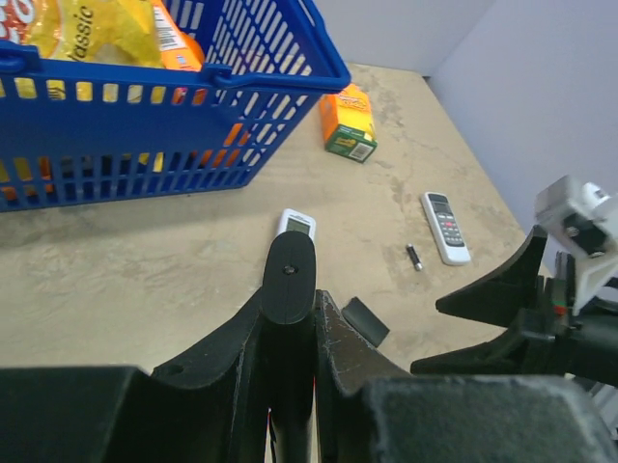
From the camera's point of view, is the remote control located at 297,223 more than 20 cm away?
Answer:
Yes.
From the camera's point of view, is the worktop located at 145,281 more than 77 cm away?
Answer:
No.
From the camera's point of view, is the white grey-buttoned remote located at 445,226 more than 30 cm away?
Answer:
Yes.
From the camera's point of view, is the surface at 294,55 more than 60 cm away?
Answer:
No.
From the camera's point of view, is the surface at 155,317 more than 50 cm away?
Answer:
No.
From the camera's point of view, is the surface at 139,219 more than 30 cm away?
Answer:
Yes.
